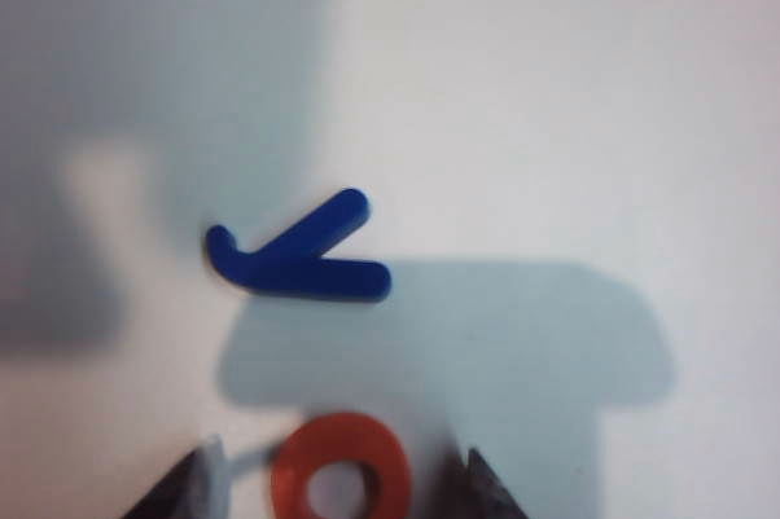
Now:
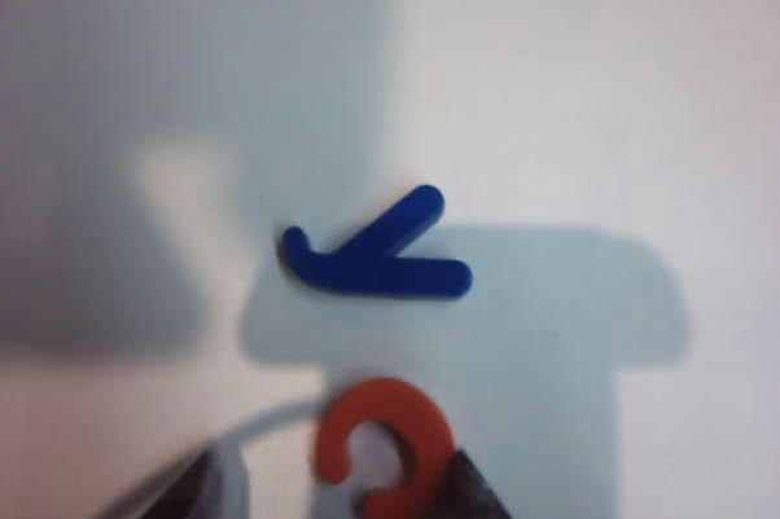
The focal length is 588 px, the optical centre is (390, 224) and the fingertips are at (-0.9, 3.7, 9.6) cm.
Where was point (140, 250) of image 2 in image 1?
[63, 247]
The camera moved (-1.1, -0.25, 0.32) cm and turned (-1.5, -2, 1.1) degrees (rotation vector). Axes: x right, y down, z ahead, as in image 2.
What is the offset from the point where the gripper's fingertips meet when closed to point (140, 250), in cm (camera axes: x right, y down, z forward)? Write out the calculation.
Same point in image 1: (63, 247)
Lens distortion: small
Corrected for the turn = (63, 247) rotated by (1.5, 2, -1.1) degrees = (90, 237)
Parallax in x = 90 − 140 = -50 px
Pixels from centre = 90 − 390 = -300 px
Depth = (focal length × move right − pixels from centre × move ahead) / parallax = (588 × (-1.1) − (-300) × 0.32) / (-50) = (-646.8 − (-96)) / (-50) = -550.8 / (-50) = 11.0 cm
Right of the camera = (x − centre x) × depth / focal length = (140 − 390) × 11.0 / 588 = -4.7 cm
Down from the camera = (y − centre y) × depth / focal length = (250 − 224) × 11.0 / 588 = 0.5 cm
Offset = (right, down, depth) − fingertips = (-4.7, 0.5, 11.0) − (-0.9, 3.7, 9.6) = (-3.8, -3.2, 1.4) cm
Between the fingers? no
